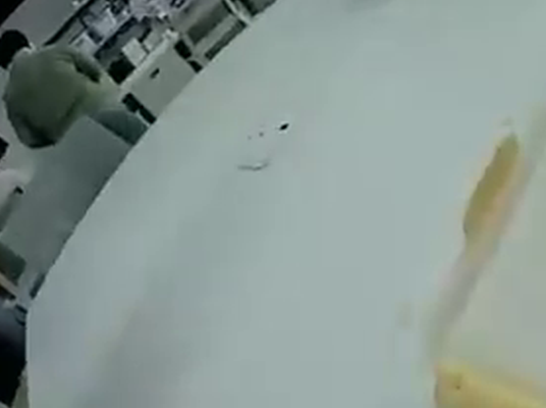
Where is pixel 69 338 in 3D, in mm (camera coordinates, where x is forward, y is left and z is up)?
(521, 301, -174)

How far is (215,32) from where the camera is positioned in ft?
9.04

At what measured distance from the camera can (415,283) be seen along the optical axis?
0.20 meters

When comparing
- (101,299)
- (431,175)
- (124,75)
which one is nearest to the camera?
(431,175)

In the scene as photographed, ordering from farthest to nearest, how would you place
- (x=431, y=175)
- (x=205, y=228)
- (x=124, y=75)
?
(x=124, y=75) → (x=205, y=228) → (x=431, y=175)

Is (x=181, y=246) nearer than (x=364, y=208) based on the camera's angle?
No

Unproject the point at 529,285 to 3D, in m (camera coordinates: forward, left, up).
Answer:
(0.157, -0.113, -0.035)

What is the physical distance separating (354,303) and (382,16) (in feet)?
1.30

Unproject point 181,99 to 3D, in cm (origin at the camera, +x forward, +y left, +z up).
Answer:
(90.4, 21.3, 23.4)

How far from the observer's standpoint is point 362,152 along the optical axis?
307 millimetres

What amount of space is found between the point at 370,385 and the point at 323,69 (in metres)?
0.38

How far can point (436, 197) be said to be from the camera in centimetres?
22.9

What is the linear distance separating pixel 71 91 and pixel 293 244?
2.18 metres

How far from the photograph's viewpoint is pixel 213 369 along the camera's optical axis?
0.27 meters

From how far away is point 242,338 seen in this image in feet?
0.88

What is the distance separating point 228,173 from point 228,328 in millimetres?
201

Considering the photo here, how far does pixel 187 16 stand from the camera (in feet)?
8.93

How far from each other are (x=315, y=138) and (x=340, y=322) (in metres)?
0.19

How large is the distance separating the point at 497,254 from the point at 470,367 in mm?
60

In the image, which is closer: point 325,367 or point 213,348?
point 325,367

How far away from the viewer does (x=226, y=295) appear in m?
0.31

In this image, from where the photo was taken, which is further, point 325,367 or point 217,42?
point 217,42

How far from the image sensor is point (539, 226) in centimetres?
17.1
